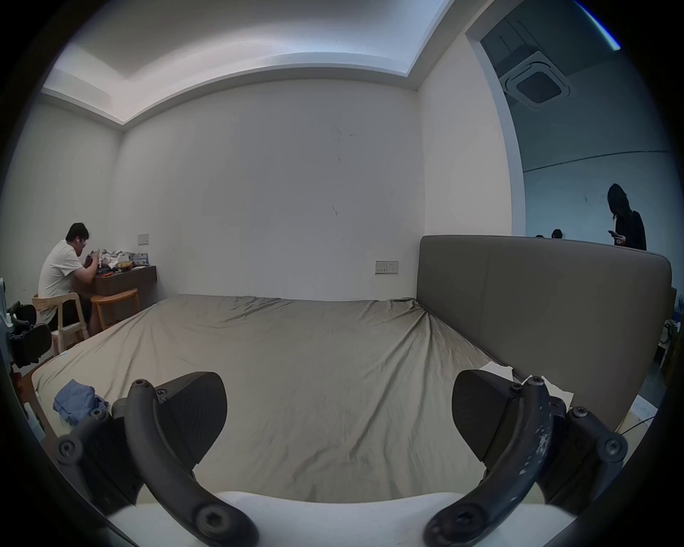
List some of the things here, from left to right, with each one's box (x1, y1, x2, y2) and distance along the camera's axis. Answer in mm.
- white wall socket: [375, 261, 388, 274], 1464 mm
- white paper: [480, 361, 514, 381], 514 mm

